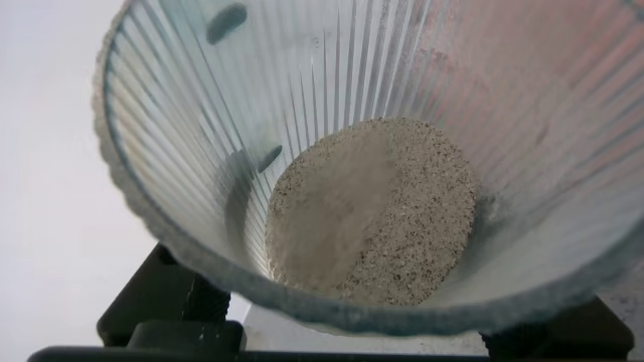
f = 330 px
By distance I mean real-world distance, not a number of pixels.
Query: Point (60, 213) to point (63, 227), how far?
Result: 1.4 centimetres
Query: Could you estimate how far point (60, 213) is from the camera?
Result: 32.1 centimetres
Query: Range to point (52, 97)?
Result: 32.1 centimetres
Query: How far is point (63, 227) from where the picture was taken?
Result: 32.0 centimetres
